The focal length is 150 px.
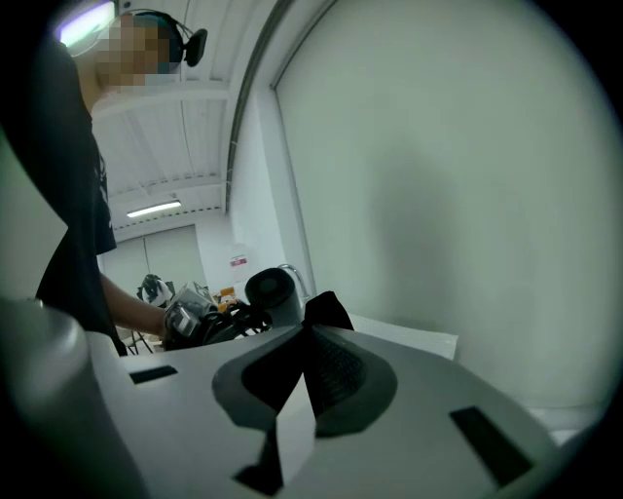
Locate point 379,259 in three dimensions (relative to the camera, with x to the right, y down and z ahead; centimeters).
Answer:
(25.3, 3.5, 51.6)

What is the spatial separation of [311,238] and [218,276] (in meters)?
3.75

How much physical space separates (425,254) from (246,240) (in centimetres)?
187.9

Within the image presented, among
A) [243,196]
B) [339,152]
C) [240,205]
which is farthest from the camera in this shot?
[240,205]

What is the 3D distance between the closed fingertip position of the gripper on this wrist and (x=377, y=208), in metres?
0.49

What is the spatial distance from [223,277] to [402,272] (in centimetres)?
419.2

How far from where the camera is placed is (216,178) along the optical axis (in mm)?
2384

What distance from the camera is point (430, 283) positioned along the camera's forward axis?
1.232 feet

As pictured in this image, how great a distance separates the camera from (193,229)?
3430 mm

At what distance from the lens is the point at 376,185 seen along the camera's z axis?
1.519 feet

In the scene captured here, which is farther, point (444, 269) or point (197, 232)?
point (197, 232)

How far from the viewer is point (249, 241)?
5.471 ft

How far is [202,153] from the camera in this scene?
1.70m

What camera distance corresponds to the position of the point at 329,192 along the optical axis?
65.9 centimetres

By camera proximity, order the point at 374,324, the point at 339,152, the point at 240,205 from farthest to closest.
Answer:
the point at 240,205, the point at 339,152, the point at 374,324

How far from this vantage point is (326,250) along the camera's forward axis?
0.76 metres

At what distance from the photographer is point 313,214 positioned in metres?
0.79

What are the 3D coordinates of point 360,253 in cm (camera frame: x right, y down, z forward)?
(20.3, 1.5, 58.3)

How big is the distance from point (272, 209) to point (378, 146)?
25.53 inches

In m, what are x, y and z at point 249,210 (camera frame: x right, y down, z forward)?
(-0.617, -0.406, 1.391)

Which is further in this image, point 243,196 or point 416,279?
point 243,196

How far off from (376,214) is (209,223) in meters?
4.41

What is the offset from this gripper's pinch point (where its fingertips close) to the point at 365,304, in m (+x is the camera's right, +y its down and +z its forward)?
(0.248, 0.187, 0.500)

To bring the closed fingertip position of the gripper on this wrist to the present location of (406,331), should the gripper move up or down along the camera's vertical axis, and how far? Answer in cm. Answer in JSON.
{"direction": "down", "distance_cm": 16.4}

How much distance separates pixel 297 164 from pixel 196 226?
13.225 feet

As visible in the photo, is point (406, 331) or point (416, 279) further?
point (416, 279)

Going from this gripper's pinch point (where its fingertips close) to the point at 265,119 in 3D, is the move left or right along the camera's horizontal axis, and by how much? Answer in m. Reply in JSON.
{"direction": "left", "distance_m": 0.319}
